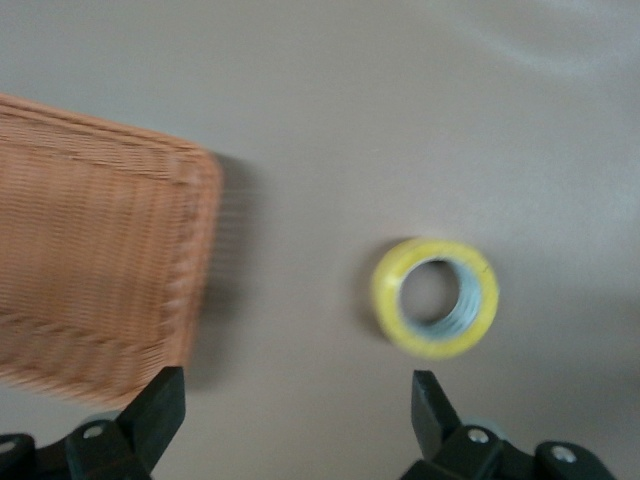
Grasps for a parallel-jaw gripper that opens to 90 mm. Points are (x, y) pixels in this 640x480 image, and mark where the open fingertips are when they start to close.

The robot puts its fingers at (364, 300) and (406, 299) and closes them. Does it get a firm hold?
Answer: Yes

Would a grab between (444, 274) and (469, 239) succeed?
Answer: Yes

